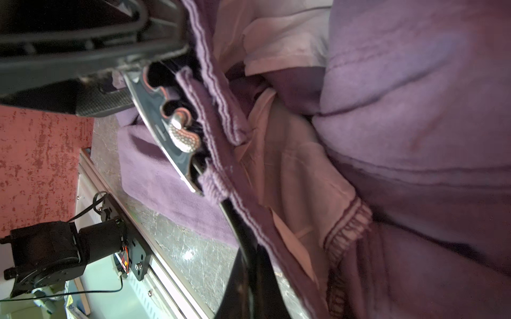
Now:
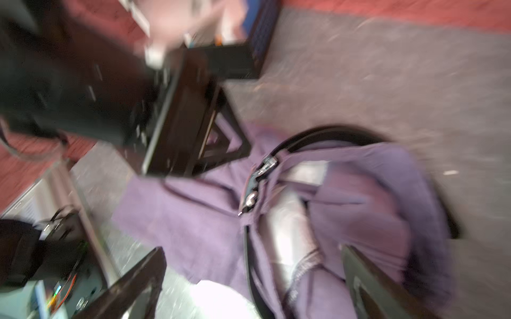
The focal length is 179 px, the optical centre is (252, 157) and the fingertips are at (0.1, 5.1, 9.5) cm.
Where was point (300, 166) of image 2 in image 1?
[282, 39]
